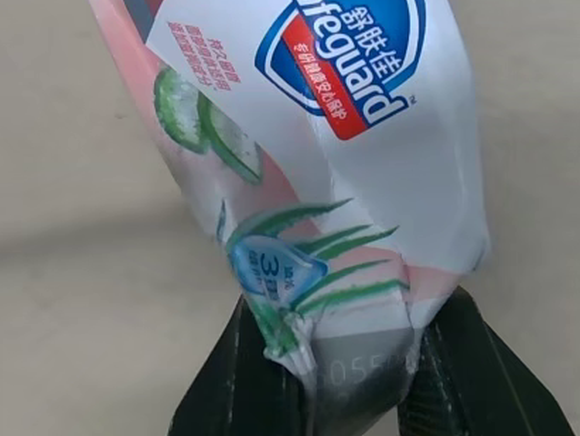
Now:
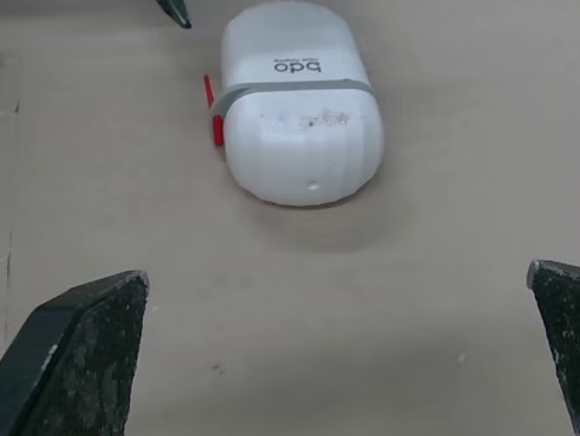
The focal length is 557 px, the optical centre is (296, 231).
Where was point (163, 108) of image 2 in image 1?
out of view
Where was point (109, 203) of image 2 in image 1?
out of view
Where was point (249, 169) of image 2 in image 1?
out of view
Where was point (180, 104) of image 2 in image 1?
out of view
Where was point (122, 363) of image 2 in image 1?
on the gripper
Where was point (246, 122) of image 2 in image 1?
out of view
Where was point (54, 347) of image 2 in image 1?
on the gripper
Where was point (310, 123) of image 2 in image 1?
out of view
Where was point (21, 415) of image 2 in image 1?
on the gripper
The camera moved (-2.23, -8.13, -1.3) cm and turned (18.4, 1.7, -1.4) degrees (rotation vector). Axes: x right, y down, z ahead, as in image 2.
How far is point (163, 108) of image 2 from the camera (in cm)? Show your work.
In image 1: out of view, so can't triangulate
Estimated depth ≈ 26.9 cm
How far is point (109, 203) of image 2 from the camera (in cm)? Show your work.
In image 1: out of view, so can't triangulate
Estimated depth ≈ 23.1 cm
